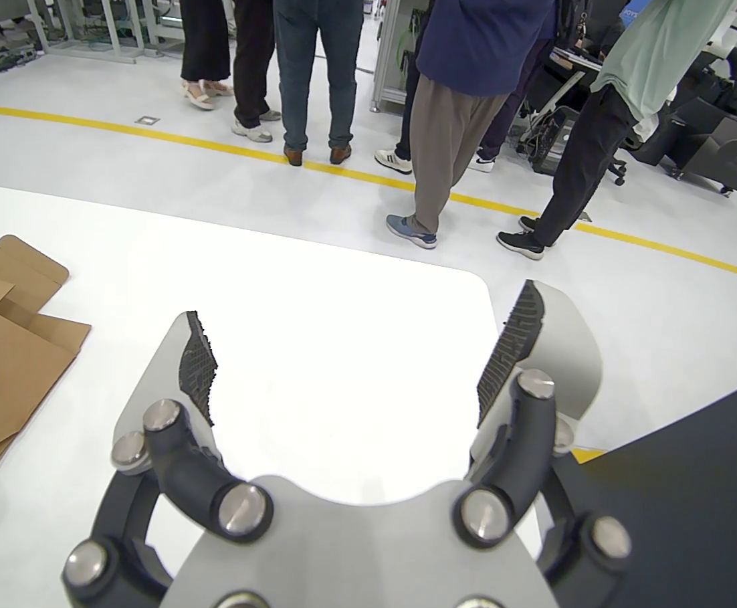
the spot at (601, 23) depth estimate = 1.90 m.
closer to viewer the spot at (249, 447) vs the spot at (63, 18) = The spot at (249, 447).
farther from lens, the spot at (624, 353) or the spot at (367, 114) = The spot at (367, 114).
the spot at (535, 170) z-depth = 2.37 m.
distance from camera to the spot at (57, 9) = 2.60 m.
